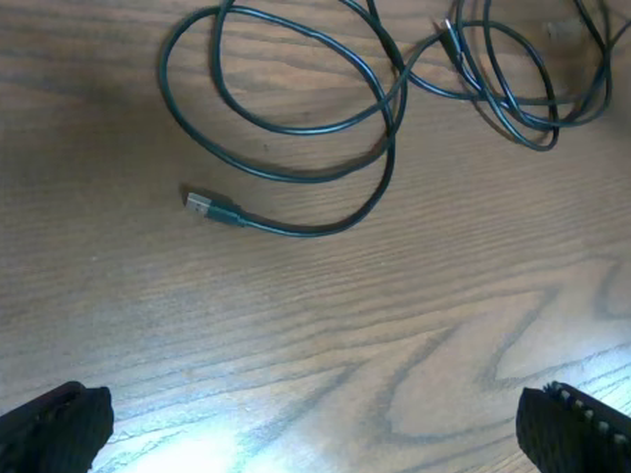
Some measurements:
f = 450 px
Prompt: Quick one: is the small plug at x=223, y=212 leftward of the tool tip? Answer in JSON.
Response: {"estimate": true}

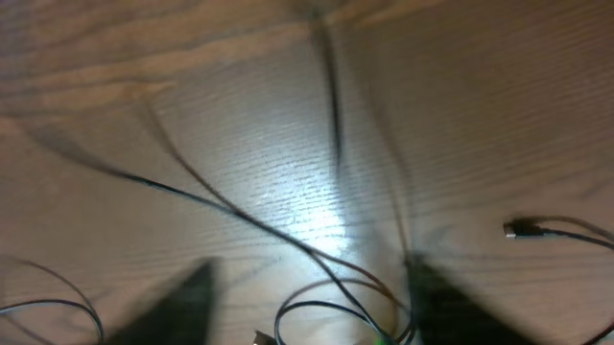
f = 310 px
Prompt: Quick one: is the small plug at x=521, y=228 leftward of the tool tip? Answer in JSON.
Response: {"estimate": false}

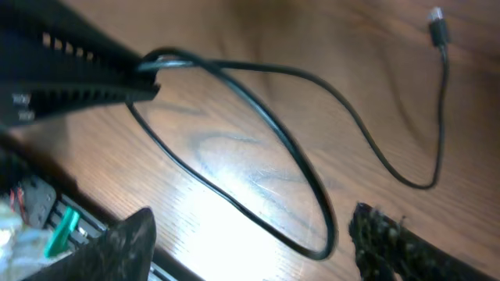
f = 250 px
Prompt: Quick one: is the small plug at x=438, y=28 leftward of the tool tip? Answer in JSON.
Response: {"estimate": false}

